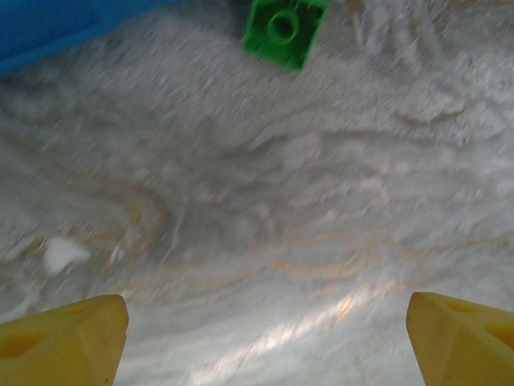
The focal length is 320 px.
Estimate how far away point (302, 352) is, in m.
0.172
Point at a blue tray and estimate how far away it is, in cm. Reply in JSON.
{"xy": [38, 28], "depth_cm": 12.1}
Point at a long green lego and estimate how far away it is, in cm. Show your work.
Location: (283, 27)
Edge pixels: (249, 18), (316, 36)
Size in pixels = sqrt((316 - 249)**2 + (36 - 18)**2) = 69 px
Real size ~ 3.2 cm
Distance from the camera = focal length * real size / size in pixels = 320 * 3.2 / 69 = 14.8 cm
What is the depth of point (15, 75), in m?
0.153
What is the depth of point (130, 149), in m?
0.159
